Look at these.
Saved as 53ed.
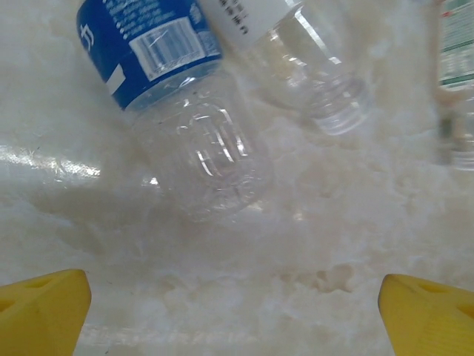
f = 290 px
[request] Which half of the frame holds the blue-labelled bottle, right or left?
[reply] Left
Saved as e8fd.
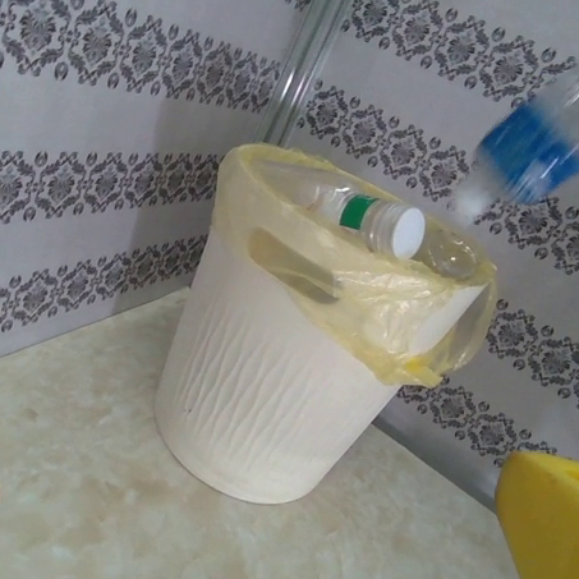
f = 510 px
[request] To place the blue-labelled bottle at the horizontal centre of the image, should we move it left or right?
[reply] Left
